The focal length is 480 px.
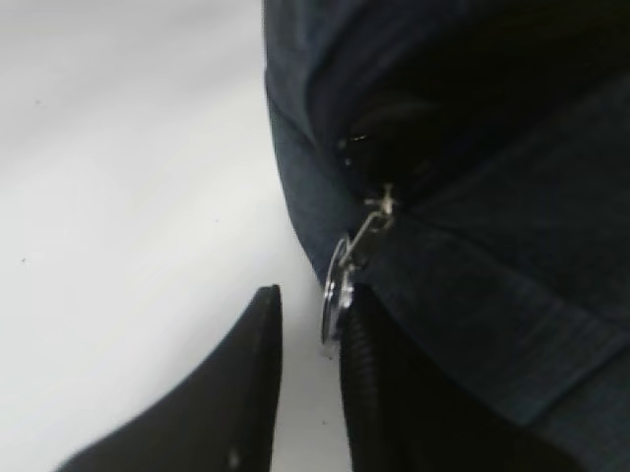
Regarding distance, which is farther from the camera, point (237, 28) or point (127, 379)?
point (237, 28)

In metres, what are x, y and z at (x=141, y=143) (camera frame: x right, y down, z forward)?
(-0.081, -0.035, 0.223)

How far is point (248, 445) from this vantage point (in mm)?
64

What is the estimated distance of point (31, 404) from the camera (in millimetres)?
162

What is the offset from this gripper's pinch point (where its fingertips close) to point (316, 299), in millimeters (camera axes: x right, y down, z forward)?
(1, 6, 66)

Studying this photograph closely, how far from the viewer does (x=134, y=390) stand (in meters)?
0.166

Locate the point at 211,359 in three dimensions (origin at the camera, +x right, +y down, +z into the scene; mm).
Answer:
(-19, 25, 85)

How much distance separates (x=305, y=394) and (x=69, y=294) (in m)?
0.096

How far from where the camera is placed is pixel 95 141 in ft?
0.730

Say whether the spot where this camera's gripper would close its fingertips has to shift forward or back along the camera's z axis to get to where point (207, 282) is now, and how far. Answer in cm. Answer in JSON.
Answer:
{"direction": "forward", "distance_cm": 6.8}

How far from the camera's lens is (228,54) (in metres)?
0.258

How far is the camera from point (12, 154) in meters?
0.216

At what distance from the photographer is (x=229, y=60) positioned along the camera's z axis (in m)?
0.256

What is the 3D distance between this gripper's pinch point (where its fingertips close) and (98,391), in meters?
0.092

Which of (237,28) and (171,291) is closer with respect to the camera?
(171,291)

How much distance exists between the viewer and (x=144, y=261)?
0.631 ft

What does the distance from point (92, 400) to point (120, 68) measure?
0.535ft

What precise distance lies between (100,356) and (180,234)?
0.054 meters

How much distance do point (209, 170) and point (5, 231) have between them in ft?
0.276

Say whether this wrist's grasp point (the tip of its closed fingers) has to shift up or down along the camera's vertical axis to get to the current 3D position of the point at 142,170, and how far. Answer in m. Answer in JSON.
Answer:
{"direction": "up", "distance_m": 0.047}

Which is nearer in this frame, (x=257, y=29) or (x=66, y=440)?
(x=66, y=440)

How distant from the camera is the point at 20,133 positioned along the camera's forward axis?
222 mm

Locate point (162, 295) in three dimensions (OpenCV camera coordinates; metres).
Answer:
(-0.059, 0.030, 0.185)

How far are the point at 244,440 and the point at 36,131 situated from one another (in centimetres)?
21.2

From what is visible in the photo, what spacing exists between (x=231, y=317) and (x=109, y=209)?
7.2 cm
